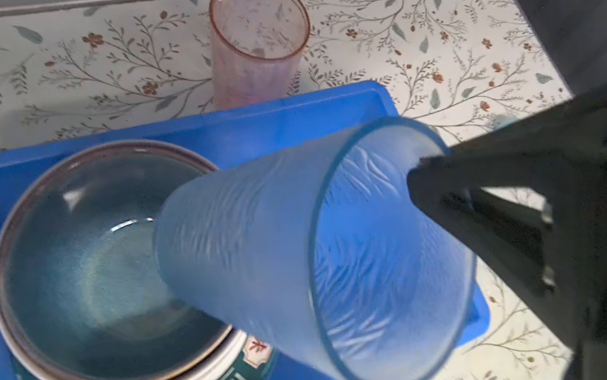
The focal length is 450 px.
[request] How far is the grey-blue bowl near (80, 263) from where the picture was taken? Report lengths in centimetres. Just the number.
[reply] 32.4
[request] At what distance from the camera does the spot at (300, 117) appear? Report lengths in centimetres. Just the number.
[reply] 42.5
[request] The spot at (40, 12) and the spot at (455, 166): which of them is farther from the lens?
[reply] spot at (40, 12)
